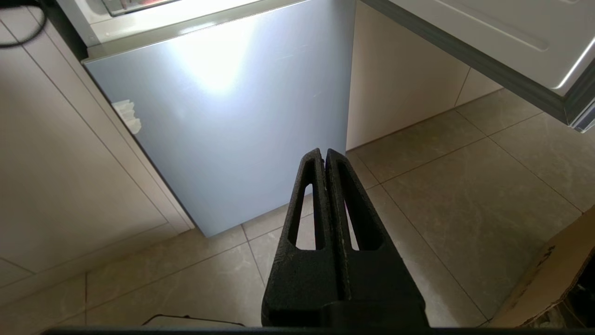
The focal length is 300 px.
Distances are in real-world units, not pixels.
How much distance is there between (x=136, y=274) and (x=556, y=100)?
1316 millimetres

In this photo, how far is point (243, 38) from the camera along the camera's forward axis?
2.266ft

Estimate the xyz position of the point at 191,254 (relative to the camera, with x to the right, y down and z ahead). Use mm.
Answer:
(-418, 343, 1178)

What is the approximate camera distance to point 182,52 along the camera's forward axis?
0.66 m

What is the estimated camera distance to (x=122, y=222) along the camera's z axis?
1.04 meters

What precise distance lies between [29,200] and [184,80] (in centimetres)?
58.5

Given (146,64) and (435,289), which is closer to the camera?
(146,64)

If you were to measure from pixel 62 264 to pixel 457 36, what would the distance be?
136.9 cm

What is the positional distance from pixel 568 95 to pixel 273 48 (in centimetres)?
57.7

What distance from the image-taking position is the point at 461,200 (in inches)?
47.99

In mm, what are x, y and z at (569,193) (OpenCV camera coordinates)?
(1095, 112, 1205)

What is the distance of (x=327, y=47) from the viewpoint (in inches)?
31.59

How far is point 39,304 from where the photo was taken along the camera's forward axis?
1.09 meters

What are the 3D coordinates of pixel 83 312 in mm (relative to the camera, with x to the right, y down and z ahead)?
(-760, 520, 1061)

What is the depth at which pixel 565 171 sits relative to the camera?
1.27 metres

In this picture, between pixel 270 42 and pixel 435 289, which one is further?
pixel 435 289

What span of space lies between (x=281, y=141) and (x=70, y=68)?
1.851 feet

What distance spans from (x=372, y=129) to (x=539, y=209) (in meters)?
0.72

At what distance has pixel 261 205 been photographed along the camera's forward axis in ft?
3.84

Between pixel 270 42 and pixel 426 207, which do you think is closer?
pixel 270 42

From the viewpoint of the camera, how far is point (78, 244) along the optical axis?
1.04m
